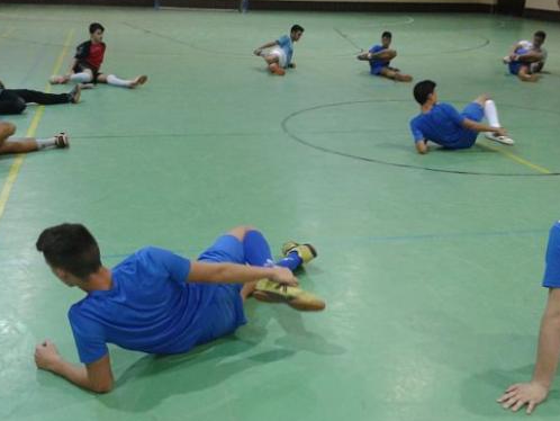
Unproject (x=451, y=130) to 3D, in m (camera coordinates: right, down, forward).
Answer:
(1.77, -0.83, 6.96)

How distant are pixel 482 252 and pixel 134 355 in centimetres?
244

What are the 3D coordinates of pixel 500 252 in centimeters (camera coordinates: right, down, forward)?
(150, 29, 459)

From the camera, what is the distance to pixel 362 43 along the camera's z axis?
16050 mm

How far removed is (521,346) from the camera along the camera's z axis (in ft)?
11.4

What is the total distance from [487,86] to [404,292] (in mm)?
7961

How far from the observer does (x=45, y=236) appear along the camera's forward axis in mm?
2712

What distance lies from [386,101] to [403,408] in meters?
7.13

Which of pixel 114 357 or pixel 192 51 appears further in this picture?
pixel 192 51

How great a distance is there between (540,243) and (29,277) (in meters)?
3.40

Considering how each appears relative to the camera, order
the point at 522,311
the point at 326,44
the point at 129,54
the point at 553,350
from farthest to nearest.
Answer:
the point at 326,44
the point at 129,54
the point at 522,311
the point at 553,350

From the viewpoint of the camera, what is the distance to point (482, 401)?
3.04 metres

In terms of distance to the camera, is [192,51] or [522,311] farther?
[192,51]

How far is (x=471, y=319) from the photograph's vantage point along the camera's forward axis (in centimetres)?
373

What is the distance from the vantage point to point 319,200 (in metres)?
5.52

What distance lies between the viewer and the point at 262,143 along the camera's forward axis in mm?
7228

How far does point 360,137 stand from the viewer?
756 cm

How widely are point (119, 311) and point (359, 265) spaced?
1.85 meters

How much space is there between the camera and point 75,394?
3.07 meters

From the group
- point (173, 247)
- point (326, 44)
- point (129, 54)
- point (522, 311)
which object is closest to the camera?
point (522, 311)

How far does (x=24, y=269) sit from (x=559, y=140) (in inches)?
236

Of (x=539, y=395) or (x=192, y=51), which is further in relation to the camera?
(x=192, y=51)

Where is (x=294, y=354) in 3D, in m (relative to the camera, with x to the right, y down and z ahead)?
(0.07, 0.72, 3.42)
